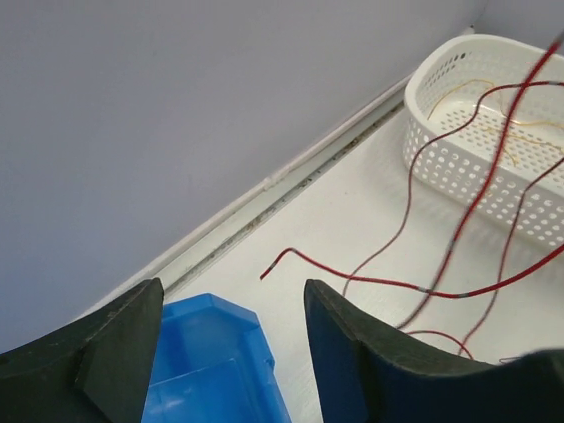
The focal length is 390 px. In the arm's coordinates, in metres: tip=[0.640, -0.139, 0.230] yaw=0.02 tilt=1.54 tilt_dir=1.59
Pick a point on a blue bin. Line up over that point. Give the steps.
Blue bin: pixel (215, 415)
Going straight down, the gripper lands at: (237, 416)
Error right in the image ≈ -0.018 m
Error up in the image ≈ 0.000 m
Image right, in the arm's axes = (cos(yaw), sin(yaw)) = (cos(0.02), sin(0.02)) = (1.000, 0.020)
Image up, in the arm's axes = (-sin(yaw), cos(yaw)) = (-0.020, 1.000)
Move = error right * image right + error up * image up = -0.018 * (1.000, 0.020) + 0.000 * (-0.020, 1.000) = (-0.018, 0.000) m
Target = tip + move = (0.640, -0.139) + (-0.018, 0.000) = (0.622, -0.139) m
Length of the move = sqrt((-0.018)^2 + 0.000^2) = 0.018 m
Lined up before the move (within 0.02 m)? 0.018 < 0.02, so yes
